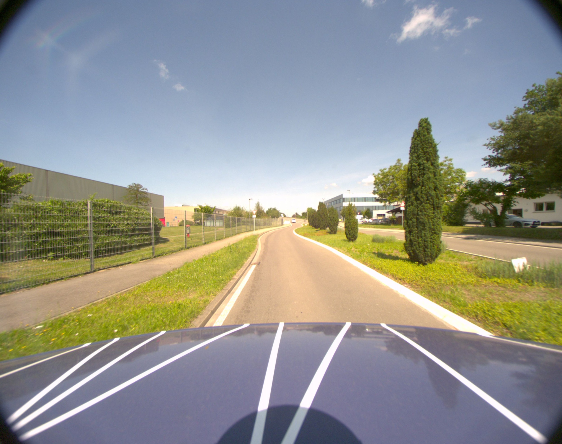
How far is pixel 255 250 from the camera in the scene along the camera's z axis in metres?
11.1

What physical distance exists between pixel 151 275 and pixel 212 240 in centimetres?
1086

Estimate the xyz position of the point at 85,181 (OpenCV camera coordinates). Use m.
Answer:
(-45.54, -9.79, 45.61)

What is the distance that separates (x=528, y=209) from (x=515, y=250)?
2600 centimetres

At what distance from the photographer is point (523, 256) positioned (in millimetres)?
7940

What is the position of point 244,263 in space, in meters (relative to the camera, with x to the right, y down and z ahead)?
(-1.44, 1.50, 7.51)

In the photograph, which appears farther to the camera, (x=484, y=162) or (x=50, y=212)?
(x=484, y=162)

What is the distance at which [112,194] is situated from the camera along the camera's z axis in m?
53.2

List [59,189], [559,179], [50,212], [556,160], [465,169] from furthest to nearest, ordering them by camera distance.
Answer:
[59,189]
[465,169]
[559,179]
[556,160]
[50,212]

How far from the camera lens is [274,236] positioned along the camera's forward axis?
21490mm

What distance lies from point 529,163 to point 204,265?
2239 cm

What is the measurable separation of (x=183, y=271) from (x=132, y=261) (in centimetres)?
306

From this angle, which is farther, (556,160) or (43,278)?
(556,160)

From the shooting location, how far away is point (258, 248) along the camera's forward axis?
12528 mm

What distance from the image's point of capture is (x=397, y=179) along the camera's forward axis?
29115mm

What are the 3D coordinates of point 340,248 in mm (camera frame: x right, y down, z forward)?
(3233, 1373, 10945)

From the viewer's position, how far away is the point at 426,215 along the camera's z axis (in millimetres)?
5371

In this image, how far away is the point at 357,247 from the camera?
11.3m

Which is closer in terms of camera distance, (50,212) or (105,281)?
(105,281)

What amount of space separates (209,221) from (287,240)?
6.40 meters

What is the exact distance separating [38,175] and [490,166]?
223 feet

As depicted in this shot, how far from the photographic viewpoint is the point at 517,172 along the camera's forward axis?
14.7m

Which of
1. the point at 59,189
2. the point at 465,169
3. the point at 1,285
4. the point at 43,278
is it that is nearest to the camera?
the point at 1,285
